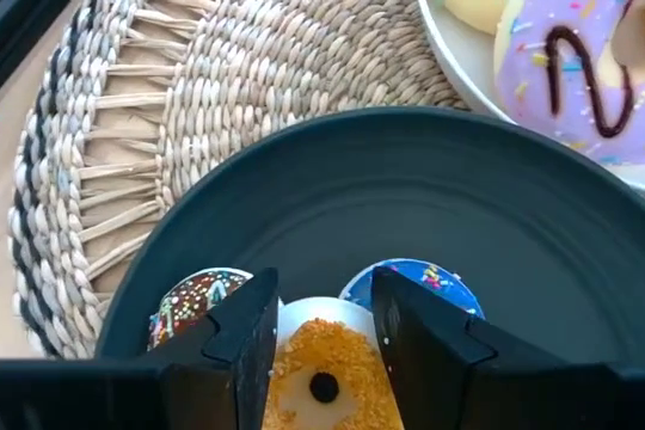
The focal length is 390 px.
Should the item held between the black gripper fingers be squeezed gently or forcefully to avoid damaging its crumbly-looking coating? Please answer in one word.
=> Gently
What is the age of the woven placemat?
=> The age of the woven placemat cannot be determined from the photo.
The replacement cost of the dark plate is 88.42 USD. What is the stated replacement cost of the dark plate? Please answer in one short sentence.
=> The stated replacement cost of the dark plate is 88.42 USD.
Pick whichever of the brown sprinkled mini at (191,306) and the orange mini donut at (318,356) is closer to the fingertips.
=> The orange mini donut.
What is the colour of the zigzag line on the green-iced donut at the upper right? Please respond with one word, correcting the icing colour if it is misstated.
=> Purple
